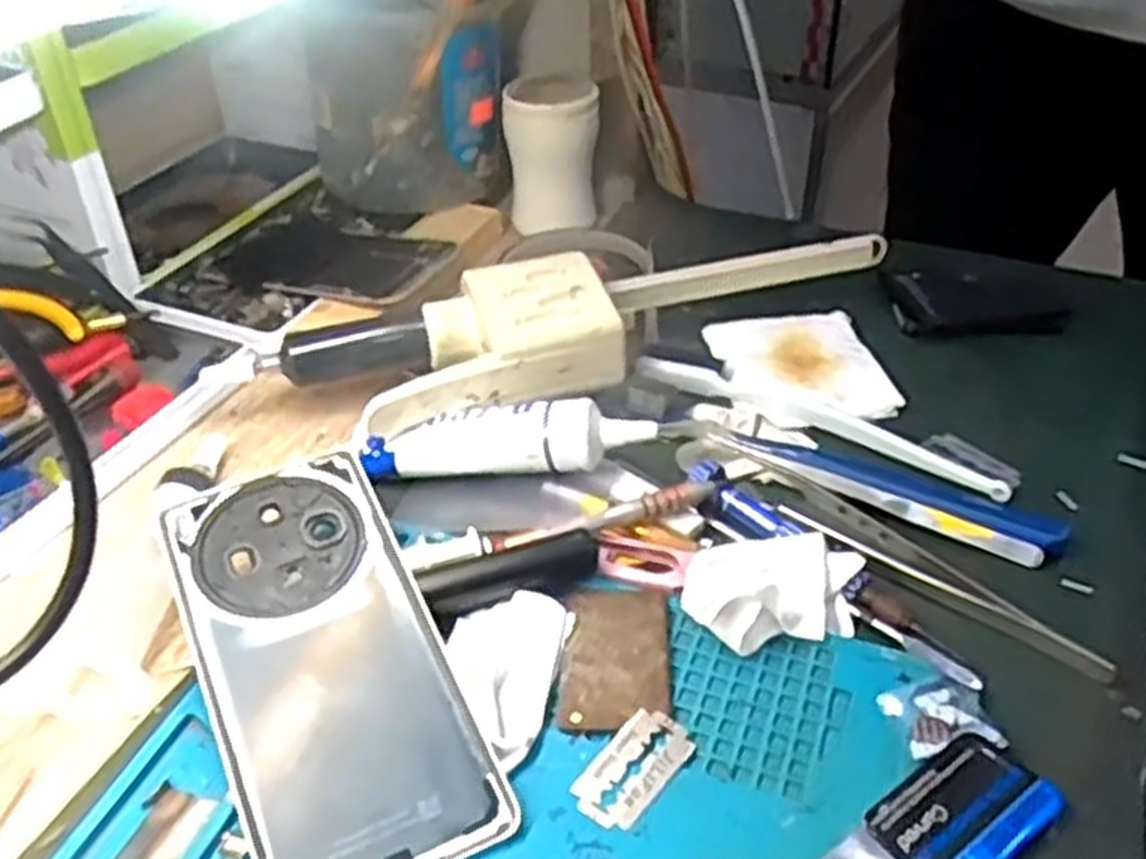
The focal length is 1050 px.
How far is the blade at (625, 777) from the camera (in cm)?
32.7
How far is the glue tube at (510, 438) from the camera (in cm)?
43.7
